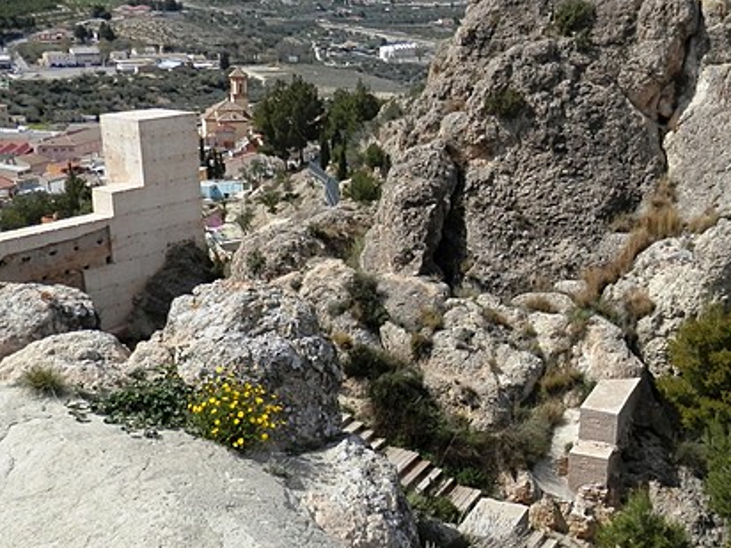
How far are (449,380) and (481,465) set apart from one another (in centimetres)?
136

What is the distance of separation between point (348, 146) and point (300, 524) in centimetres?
3218

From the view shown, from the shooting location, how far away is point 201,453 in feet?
28.1

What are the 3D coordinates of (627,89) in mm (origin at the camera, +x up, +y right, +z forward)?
(3447, 4865, 17313)

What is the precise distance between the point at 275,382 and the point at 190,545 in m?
2.39

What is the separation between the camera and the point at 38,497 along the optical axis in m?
8.11

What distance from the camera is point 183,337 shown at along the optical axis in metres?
10.0

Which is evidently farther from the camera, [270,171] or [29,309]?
[270,171]

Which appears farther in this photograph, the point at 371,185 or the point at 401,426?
the point at 371,185

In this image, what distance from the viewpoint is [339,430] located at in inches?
383

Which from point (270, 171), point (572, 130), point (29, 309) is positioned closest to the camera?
point (29, 309)

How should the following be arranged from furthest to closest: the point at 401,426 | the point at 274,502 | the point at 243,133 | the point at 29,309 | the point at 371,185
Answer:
the point at 243,133 → the point at 371,185 → the point at 401,426 → the point at 29,309 → the point at 274,502

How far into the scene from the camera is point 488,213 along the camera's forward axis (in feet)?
56.1

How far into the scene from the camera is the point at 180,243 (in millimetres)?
15602

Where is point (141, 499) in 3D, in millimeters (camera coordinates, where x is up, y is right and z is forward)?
(-1795, -1760, 7837)

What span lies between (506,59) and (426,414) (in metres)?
7.41

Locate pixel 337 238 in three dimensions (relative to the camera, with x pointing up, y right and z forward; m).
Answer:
(0.69, -0.51, 18.90)

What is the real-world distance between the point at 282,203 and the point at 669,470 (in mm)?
22337

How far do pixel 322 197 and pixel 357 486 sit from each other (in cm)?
2268

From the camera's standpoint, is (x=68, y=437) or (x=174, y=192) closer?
(x=68, y=437)

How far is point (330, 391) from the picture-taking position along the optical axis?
9866mm

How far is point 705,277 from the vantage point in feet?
48.2

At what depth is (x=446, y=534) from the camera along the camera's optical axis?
908cm
